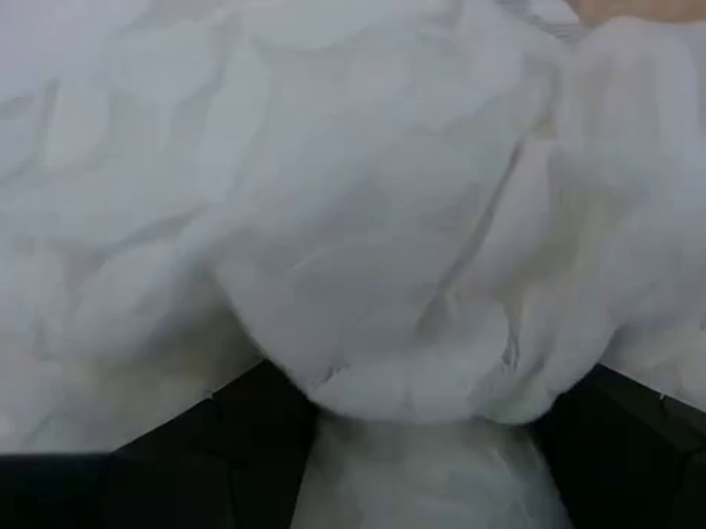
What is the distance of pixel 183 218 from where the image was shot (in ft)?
0.259

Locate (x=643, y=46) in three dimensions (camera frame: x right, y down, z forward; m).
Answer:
(0.048, -0.036, 0.076)

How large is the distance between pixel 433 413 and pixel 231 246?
42mm

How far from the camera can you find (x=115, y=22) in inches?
3.27

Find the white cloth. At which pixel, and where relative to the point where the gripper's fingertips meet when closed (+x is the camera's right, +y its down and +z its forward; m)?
(411, 456), offset (-0.004, 0.014, -0.025)

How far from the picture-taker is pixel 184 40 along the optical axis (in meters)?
0.081

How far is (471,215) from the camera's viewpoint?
0.074m

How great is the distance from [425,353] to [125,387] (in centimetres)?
5.6

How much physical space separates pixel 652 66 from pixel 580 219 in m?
0.028

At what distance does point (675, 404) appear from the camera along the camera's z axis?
0.069 metres

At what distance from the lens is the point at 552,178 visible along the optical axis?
7.4 cm

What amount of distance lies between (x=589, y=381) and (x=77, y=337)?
0.294ft

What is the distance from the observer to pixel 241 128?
7.8 cm

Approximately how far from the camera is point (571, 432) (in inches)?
3.20

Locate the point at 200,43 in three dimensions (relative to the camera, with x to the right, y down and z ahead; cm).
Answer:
(-2.5, -3.7, 8.0)
